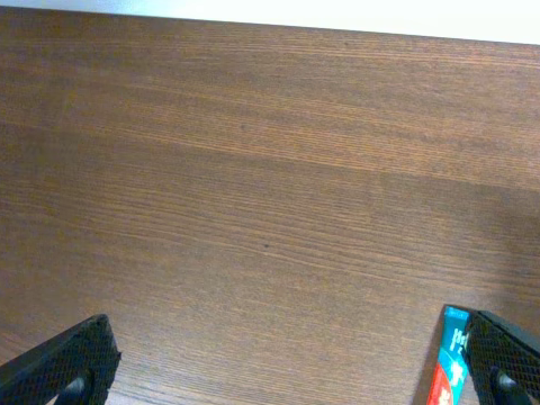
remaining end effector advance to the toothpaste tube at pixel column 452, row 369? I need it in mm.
154

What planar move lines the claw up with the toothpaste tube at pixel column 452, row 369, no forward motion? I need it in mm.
right 141 and down 202

